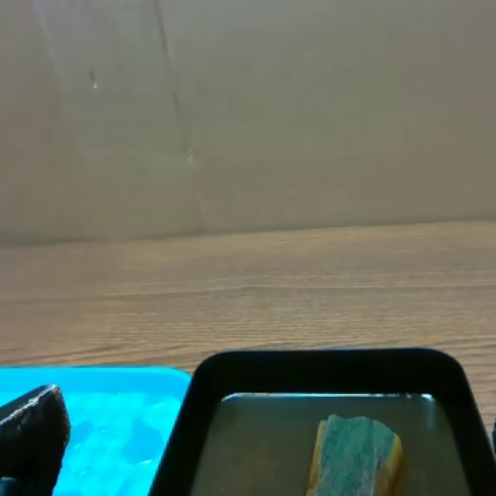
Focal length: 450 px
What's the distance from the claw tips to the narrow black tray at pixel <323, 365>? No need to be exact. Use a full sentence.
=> The narrow black tray at pixel <323, 365> sits 25 cm from the gripper's fingertips.
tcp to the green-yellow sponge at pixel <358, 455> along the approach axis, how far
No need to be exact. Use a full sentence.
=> For the fingertips to be even with the green-yellow sponge at pixel <358, 455>, the arm must advance 12 cm.
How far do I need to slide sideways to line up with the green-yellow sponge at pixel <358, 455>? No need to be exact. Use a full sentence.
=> The lateral shift required before the jaws line up with the green-yellow sponge at pixel <358, 455> is 5 cm to the right.
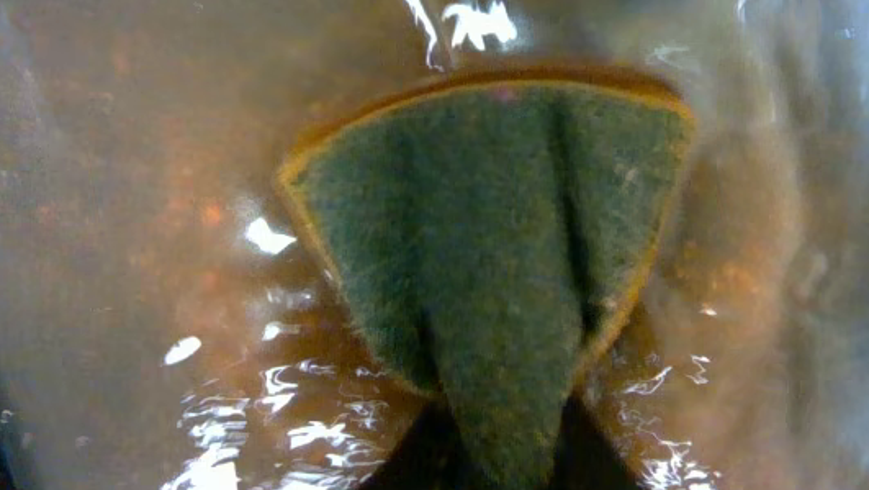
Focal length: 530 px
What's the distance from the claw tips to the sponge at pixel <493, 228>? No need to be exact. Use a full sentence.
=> The sponge at pixel <493, 228> sits 3 cm from the gripper's fingertips.
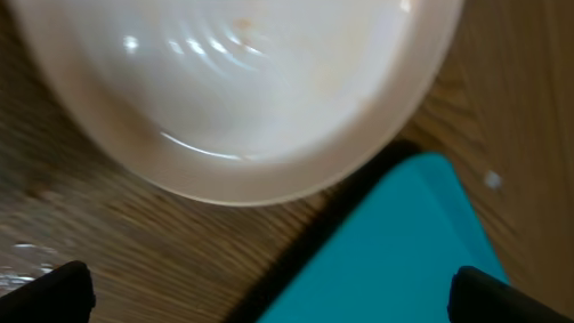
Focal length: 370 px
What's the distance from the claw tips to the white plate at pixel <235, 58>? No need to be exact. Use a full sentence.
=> The white plate at pixel <235, 58> sits 10 cm from the gripper's fingertips.
